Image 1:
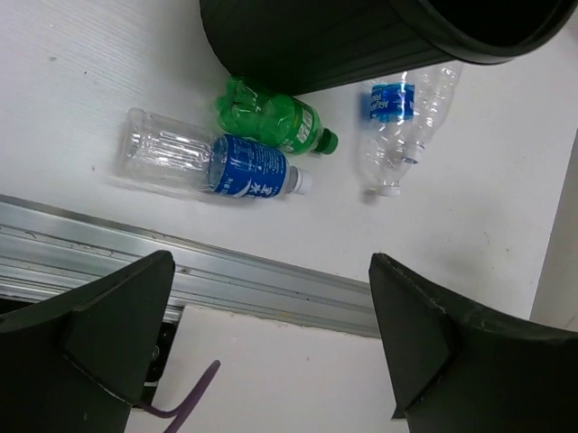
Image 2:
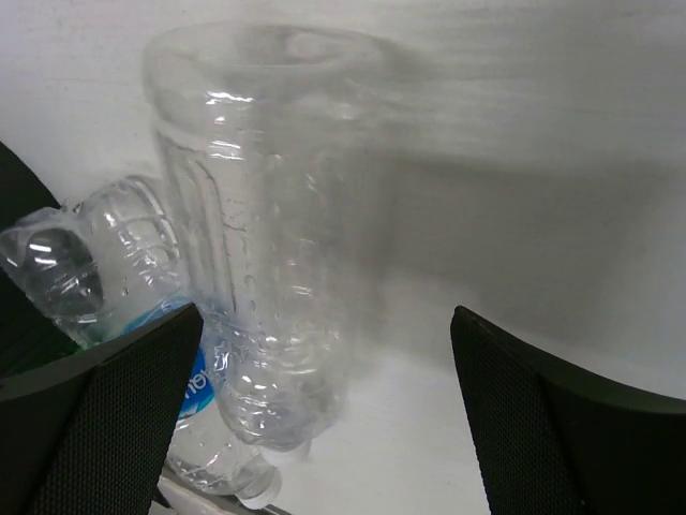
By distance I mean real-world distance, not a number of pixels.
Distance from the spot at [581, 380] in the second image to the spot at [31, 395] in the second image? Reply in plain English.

Straight-line distance, the spot at [31, 395] in the second image to the spot at [581, 380] in the second image: 10.0cm.

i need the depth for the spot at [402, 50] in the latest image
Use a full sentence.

The spot at [402, 50] in the latest image sits 12.6cm from the camera.

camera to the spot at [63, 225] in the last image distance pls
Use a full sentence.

From the lens, the spot at [63, 225] in the last image is about 20.5cm away.

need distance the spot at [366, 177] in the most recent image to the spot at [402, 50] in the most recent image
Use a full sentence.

The segment joining the spot at [366, 177] in the most recent image and the spot at [402, 50] in the most recent image has a length of 4.5cm.

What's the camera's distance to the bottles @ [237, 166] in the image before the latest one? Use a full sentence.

The z-distance from the camera to the bottles @ [237, 166] in the image before the latest one is 35.5cm.

